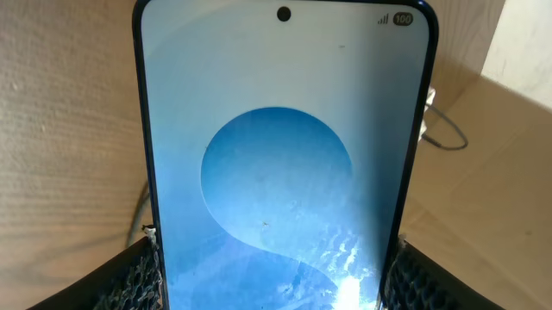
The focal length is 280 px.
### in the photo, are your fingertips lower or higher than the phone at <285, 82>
lower

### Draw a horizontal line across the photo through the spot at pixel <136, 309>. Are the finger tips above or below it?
above

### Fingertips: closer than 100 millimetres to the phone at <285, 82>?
yes

